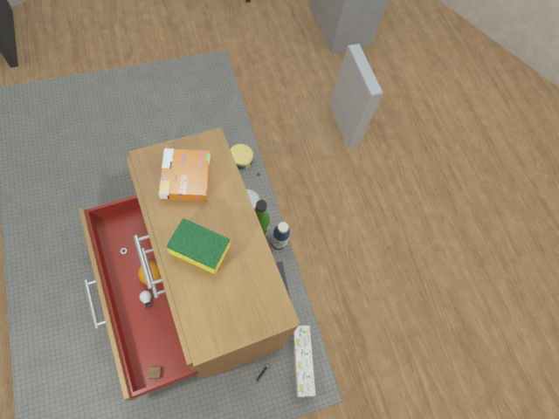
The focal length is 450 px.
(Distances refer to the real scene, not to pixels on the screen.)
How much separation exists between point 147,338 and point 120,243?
0.274 m

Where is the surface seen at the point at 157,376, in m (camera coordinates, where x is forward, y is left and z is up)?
(1.109, 0.300, -0.412)

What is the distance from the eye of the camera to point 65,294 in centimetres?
128.0

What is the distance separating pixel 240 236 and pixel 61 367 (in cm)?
63.8

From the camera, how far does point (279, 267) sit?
1349mm

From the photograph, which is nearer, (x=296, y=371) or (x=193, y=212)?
(x=193, y=212)

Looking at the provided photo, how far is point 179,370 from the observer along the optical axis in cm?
113.5

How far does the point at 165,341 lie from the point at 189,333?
10.99 inches

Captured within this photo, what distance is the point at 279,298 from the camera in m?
0.967

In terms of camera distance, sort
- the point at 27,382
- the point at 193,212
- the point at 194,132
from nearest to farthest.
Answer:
the point at 193,212 < the point at 27,382 < the point at 194,132

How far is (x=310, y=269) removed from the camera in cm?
234.5

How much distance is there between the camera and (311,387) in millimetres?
1209

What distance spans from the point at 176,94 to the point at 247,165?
1.272ft

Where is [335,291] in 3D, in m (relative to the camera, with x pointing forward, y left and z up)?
(2.308, -0.289, -0.423)

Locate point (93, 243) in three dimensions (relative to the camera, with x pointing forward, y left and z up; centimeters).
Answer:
(118.4, 48.8, -8.8)

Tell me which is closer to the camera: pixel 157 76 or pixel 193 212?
pixel 193 212

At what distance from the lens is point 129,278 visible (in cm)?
121.8

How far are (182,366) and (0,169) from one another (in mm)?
867

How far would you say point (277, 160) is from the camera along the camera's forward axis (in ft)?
8.522

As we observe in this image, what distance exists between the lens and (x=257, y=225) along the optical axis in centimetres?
103.1

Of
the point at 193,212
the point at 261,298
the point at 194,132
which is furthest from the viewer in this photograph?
the point at 194,132

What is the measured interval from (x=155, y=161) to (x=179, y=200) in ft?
0.386

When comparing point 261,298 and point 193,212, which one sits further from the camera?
point 193,212
